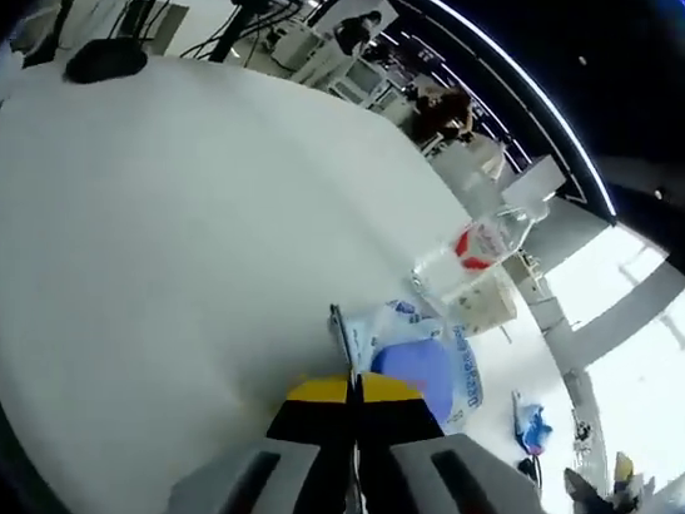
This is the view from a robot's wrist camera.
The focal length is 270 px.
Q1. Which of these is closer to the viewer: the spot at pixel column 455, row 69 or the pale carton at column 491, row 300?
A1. the pale carton at column 491, row 300

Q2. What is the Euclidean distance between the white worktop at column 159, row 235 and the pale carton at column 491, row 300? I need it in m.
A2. 0.308 meters

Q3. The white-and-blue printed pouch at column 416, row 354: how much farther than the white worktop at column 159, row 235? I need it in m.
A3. 0.025 meters

